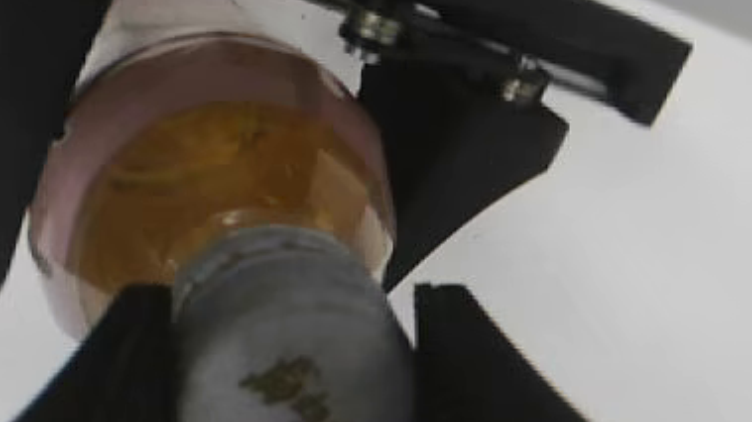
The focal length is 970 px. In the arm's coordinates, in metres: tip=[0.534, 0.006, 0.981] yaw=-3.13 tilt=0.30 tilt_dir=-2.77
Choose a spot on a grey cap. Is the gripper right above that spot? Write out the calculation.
Grey cap: pixel (292, 395)
Where the gripper would land: (297, 363)
Gap right in the image ≈ -0.005 m
Gap up in the image ≈ 0.005 m (measured parallel to the ground, though from here the point appears below the landing spot)
Image right, in the arm's axes = (cos(yaw), sin(yaw)) = (cos(-3.13), sin(-3.13)) = (-1.000, -0.012)
Image up, in the arm's axes = (-sin(yaw), cos(yaw)) = (0.012, -1.000)
Move = gap right × image right + gap up × image up = -0.005 × (-1.000, -0.012) + 0.005 × (0.012, -1.000) = (0.005, -0.005) m
Target = tip + move = (0.534, 0.006) + (0.005, -0.005) = (0.539, 0.001) m
Length of the move = √(0.005² + (-0.005)²) = 0.007 m
Lined up (within 0.02 m)? 0.007 < 0.02, so yes
